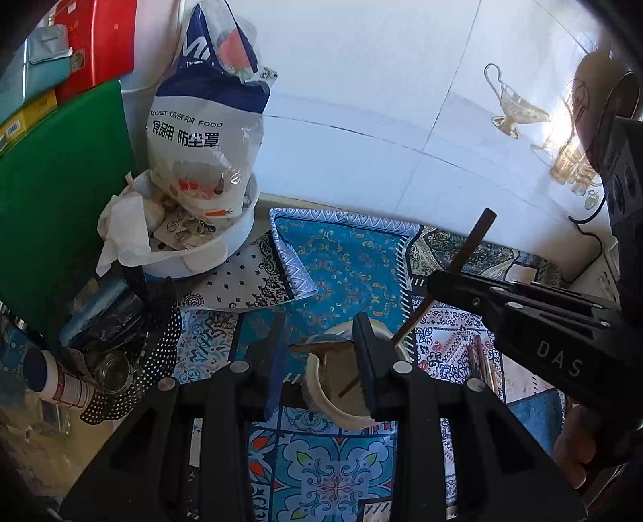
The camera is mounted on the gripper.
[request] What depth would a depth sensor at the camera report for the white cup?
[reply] 16.5 cm.
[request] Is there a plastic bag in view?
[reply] Yes.
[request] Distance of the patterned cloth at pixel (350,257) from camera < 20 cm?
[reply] No.
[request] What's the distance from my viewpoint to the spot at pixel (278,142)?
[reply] 29.8 cm.
